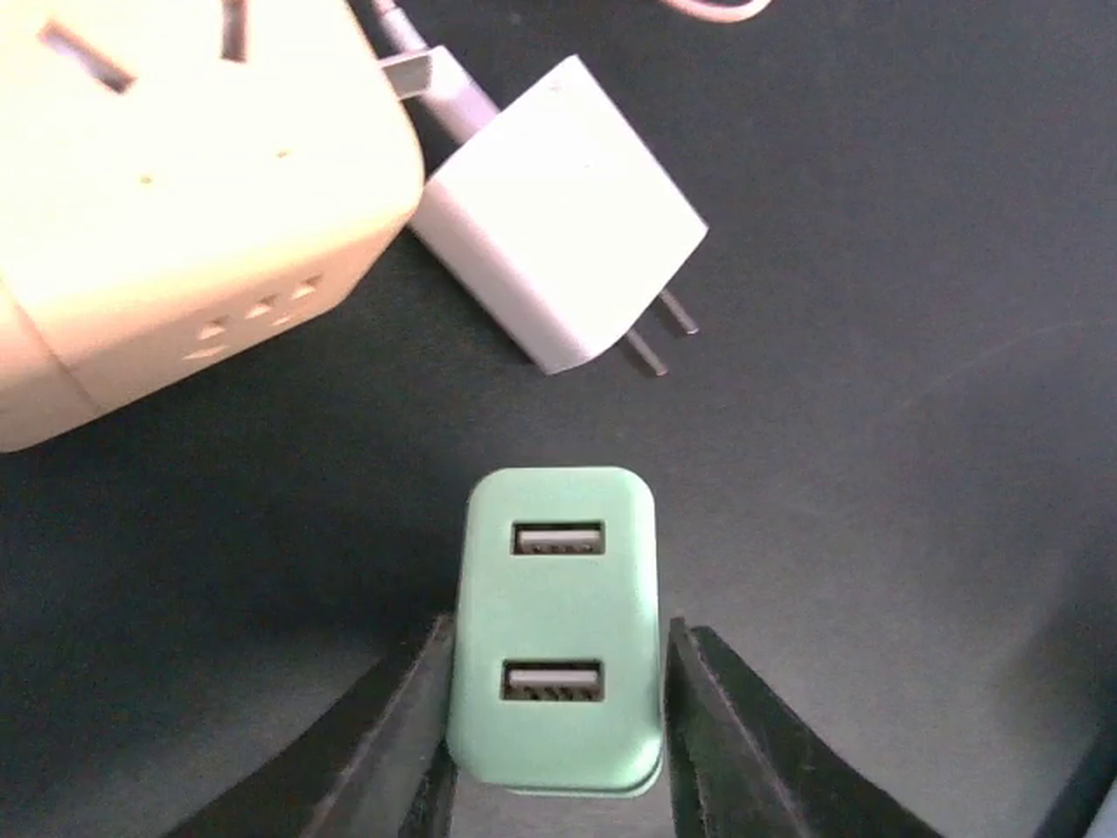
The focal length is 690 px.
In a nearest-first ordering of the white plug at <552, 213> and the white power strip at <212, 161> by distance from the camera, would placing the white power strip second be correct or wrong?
wrong
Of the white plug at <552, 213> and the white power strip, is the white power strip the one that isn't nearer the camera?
no
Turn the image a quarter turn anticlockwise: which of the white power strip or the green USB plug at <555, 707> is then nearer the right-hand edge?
the green USB plug
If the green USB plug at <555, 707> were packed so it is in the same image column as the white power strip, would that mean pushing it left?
yes
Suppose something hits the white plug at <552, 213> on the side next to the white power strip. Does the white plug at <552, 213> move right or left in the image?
right
